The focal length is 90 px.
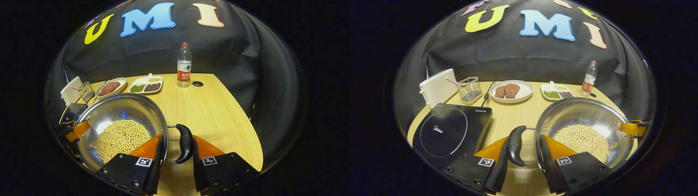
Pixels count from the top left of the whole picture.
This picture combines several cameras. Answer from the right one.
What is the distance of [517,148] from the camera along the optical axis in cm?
9.8

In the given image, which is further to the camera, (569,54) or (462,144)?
(569,54)

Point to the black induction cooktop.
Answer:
[447, 130]

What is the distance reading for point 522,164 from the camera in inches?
3.04

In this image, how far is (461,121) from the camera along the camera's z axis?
195 millimetres

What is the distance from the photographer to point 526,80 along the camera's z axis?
57.8 cm

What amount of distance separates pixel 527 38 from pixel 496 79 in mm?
374

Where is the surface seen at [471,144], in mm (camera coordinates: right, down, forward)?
(-115, 113, 144)

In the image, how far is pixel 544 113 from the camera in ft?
0.57

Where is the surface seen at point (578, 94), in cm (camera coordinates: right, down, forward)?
(32.6, -3.3, 44.7)

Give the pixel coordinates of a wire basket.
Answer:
[468,90]

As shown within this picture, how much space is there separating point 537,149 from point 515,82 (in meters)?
0.46

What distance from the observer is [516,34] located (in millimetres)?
392

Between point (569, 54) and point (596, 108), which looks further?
point (569, 54)

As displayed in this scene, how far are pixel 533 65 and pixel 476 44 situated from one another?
441 millimetres

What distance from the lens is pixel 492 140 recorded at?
0.22 metres

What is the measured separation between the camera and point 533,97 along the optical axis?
414mm

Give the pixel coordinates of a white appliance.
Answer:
(436,87)

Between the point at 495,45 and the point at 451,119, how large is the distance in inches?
20.77

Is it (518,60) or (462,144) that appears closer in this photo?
(462,144)

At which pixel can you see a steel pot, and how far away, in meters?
(583, 114), 0.220 meters
